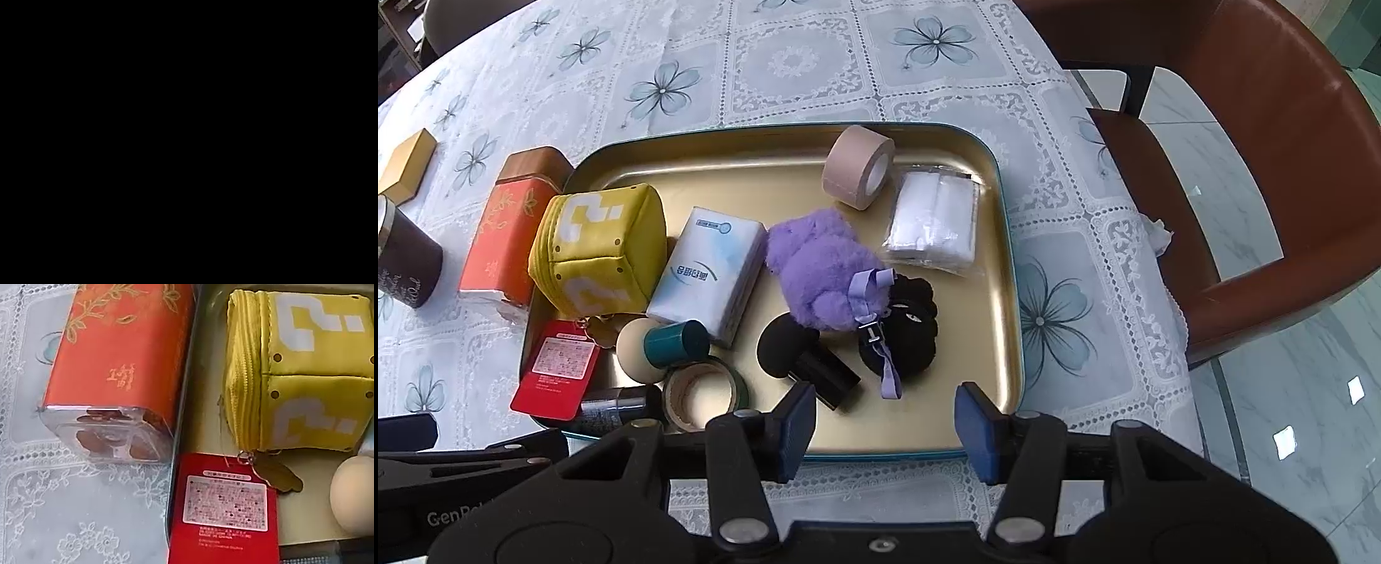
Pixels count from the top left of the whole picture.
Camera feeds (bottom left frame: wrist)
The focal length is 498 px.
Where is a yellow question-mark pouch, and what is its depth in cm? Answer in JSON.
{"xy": [302, 369], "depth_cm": 20.6}
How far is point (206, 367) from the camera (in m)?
0.28
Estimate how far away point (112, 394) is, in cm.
21.8
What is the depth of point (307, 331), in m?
0.21
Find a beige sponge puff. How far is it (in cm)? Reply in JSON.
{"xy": [357, 492], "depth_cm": 22.5}
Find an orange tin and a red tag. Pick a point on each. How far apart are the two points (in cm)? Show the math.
Orange tin: pixel (121, 343), depth ≈ 22.6 cm
Red tag: pixel (224, 526), depth ≈ 23.4 cm
Gap across the image ≈ 10.0 cm
Depth gap = 23.4 − 22.6 = 0.8 cm
Distance = √(gap across the image² + depth gap²) = √(10.0² + 0.8²) = 10.0 cm
